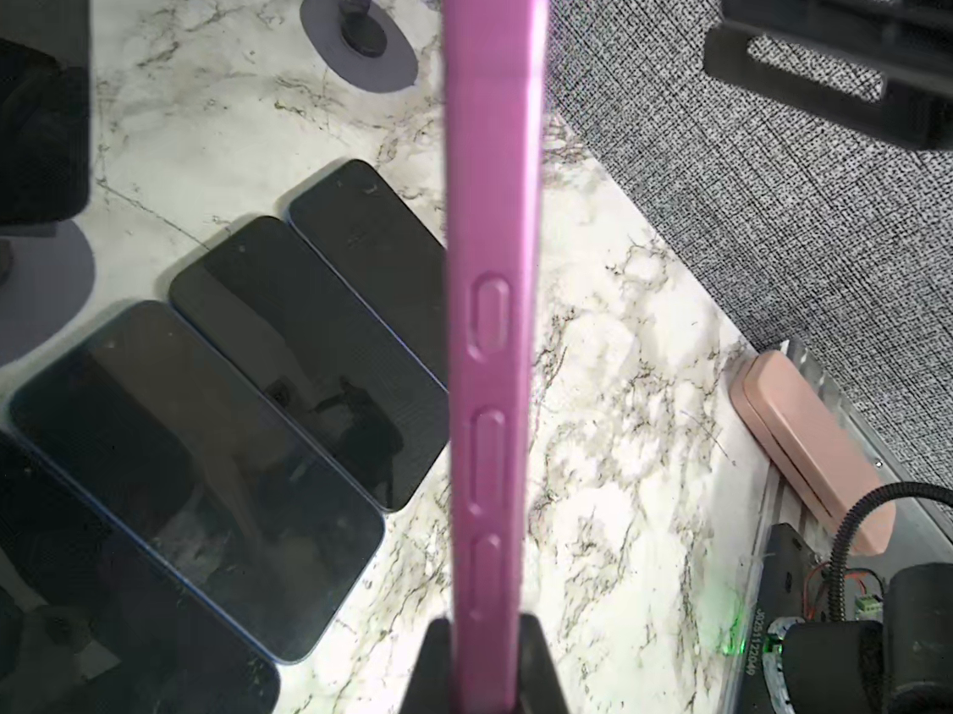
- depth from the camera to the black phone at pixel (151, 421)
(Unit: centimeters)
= 22.8
